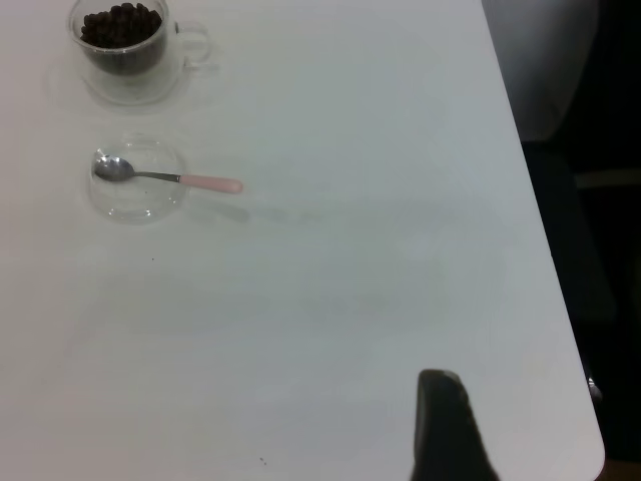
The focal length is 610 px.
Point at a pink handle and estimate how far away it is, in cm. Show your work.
Location: (230, 185)
Opposite edges: (179, 180), (242, 187)
Size in pixels = √((242 - 179)² + (187 - 180)²) = 63 px
Real size ≈ 5.6 cm
Distance = focal length × real size / size in pixels = 610 × 5.6 / 63 = 54.2 cm
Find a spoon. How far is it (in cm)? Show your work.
Location: (110, 167)
Opposite edges: (93, 164), (236, 193)
Size in pixels = √((236 - 93)² + (193 - 164)²) = 146 px
Real size ≈ 12.8 cm
Distance = focal length × real size / size in pixels = 610 × 12.8 / 146 = 53.5 cm
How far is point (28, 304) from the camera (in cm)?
47.7
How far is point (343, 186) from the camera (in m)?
0.540
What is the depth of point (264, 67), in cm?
60.3
